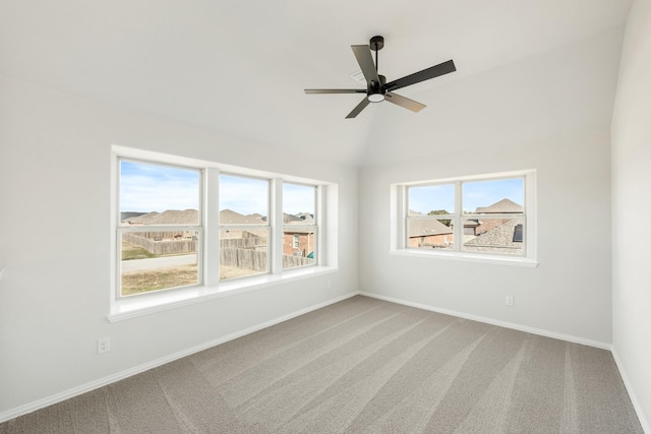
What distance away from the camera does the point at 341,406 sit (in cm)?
214

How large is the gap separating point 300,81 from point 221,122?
971mm

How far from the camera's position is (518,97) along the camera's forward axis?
3137mm

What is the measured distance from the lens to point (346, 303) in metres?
4.72

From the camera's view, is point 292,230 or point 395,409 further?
point 292,230

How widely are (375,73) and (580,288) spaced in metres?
3.32

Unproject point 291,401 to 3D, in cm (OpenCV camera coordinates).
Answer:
(-26, 144, 219)

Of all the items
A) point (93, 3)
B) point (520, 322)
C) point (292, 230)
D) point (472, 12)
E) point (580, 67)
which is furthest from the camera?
point (292, 230)

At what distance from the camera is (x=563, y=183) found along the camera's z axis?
3.33 m

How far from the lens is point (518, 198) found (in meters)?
3.93

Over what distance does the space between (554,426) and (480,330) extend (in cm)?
169

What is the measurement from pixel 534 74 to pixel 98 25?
3.83m

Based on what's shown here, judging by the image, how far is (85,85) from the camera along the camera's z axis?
2.26 metres

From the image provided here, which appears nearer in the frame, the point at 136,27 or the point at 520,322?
the point at 136,27

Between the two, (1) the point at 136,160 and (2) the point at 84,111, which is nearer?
(2) the point at 84,111

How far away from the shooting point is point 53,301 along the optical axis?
86.1 inches

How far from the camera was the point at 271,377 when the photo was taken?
2.53 metres

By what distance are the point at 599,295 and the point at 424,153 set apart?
2663 millimetres

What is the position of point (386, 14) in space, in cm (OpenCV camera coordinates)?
(48, -162, 226)

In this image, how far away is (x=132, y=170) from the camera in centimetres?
294

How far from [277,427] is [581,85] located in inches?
161

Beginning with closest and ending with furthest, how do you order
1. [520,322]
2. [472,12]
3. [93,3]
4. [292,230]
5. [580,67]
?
[93,3] < [472,12] < [580,67] < [520,322] < [292,230]

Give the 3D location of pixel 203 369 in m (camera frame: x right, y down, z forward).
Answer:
(-1.14, 1.43, 2.65)
